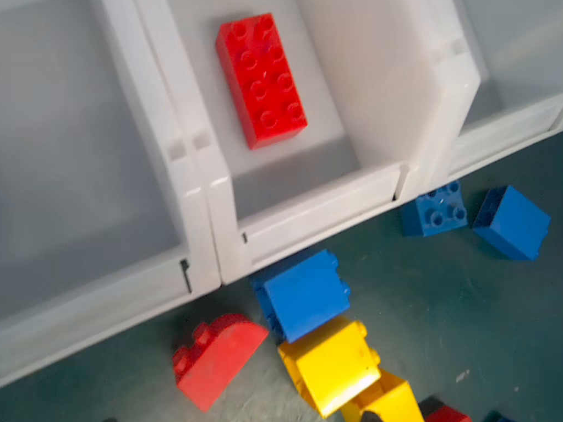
which direction does the yellow lego at [330, 360] need to be dragged to reach the blue brick at [510, 223], right or left?
[A] left [B] right
=> [B] right
Where the blue brick at [510, 223] is the reference, is the small red studded plastic brick at [250, 49] right or left of it in the photo?
[A] left [B] right
=> [A] left
vertically in the picture, does the yellow lego at [330, 360] go down or up to reach the blue brick at [510, 223]?
[A] down [B] up
=> [B] up
The small red studded plastic brick at [250, 49] remains still. In the picture, must the yellow lego at [330, 360] travel down or up to get to it?
[A] up [B] down
=> [A] up
